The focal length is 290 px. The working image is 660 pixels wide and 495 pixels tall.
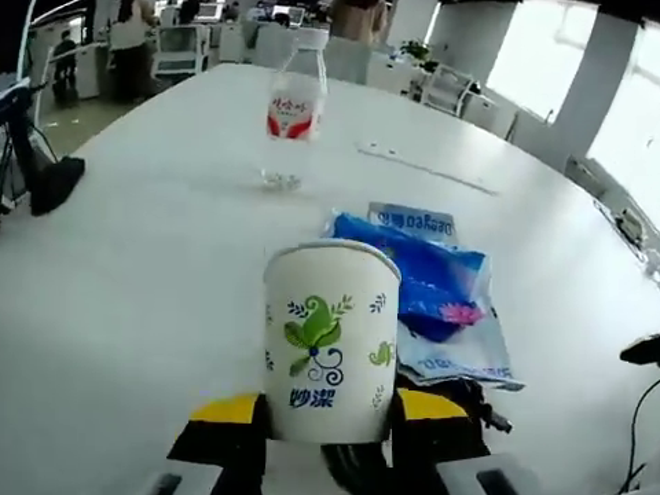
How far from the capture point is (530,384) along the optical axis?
0.206m

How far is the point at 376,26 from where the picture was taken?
2045 mm

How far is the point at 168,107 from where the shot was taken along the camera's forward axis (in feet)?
1.503

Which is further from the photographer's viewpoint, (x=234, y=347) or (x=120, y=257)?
(x=120, y=257)

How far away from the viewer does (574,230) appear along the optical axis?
53.9 centimetres

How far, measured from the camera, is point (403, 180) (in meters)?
0.413

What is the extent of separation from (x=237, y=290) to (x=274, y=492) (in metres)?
0.148

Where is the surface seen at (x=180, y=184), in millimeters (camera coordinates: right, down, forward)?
(-168, -73, 293)

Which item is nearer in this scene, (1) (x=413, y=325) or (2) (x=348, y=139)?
(1) (x=413, y=325)

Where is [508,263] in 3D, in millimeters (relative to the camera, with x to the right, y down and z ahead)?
(237, 18, 335)

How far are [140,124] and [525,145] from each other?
5.304ft

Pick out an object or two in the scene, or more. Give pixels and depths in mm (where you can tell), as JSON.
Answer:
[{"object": "table", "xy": [128, 283], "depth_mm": 191}, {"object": "thin flat strip", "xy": [424, 167], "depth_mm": 473}, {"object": "paper cup", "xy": [330, 340], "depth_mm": 92}, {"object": "clear water bottle", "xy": [293, 105]}, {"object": "blue tissue pack", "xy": [431, 290], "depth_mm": 213}]

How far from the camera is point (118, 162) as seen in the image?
0.994 feet

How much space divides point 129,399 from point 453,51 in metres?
6.250

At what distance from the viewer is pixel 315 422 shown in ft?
0.274

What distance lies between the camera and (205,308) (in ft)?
0.646

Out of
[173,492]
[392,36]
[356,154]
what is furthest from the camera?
[392,36]

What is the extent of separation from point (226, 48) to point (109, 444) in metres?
5.661
